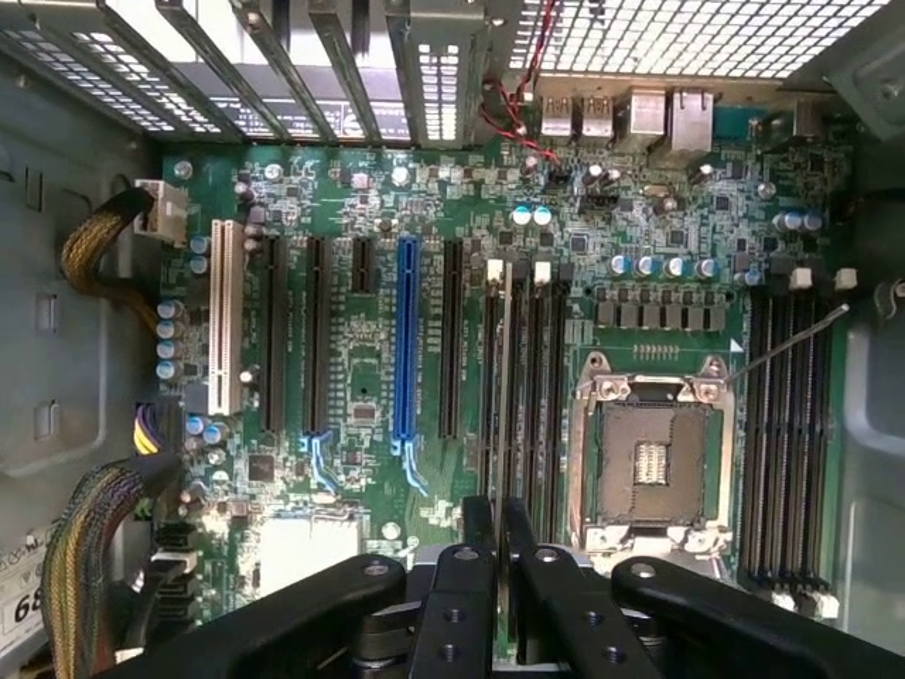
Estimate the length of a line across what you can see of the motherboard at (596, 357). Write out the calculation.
Actual size ≈ 31.5 cm
Opposite edges: (159, 377), (840, 347)
Size in pixels = √((840 - 159)² + (377 - 347)²) = 682 px
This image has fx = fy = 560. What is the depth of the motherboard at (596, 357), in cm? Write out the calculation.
Distance from the camera = focal length · actual size / size in pixels = 560 · 31.5 / 682 = 25.9 cm
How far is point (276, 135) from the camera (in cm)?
24.6
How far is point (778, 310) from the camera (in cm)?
25.5
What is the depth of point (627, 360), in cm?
25.9
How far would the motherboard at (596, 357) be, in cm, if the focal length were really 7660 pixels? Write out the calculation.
Distance from the camera = focal length · actual size / size in pixels = 7660 · 31.5 / 682 = 353.8 cm
